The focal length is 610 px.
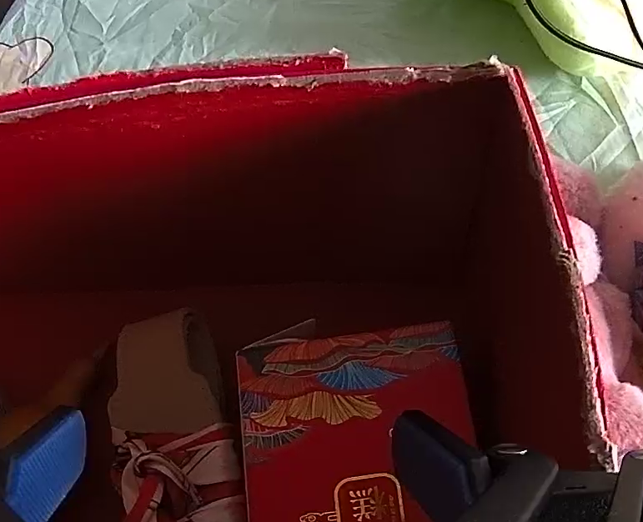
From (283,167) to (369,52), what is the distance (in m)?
0.191

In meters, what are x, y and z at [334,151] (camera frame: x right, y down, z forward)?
(0.005, -0.037, 0.210)

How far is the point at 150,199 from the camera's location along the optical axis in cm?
23.0

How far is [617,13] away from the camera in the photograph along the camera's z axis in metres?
0.308

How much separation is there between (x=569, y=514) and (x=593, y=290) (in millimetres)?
132

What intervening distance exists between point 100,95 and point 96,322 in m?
0.135

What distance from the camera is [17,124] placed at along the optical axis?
0.189 metres

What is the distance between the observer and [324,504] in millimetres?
199

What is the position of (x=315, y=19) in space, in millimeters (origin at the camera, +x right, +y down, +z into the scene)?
(-1, -160, 394)

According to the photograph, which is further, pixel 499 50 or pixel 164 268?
pixel 499 50

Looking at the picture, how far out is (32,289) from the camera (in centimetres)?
28.9

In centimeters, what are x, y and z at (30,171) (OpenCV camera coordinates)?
(-10.6, -3.4, 21.1)

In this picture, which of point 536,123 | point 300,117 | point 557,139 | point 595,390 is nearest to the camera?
point 595,390

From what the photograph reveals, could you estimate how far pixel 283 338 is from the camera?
23.5 cm

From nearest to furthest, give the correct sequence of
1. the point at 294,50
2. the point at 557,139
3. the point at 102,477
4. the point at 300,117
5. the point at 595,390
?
the point at 595,390 < the point at 300,117 < the point at 102,477 < the point at 557,139 < the point at 294,50

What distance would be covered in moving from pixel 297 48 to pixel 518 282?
0.253 m

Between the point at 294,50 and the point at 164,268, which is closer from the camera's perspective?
the point at 164,268

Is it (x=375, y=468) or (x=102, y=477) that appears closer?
(x=375, y=468)

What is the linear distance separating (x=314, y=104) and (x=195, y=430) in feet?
0.408

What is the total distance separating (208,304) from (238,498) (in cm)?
10.0

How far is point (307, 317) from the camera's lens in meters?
0.277

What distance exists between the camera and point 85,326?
28.2 centimetres

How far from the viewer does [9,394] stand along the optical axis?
0.870 feet
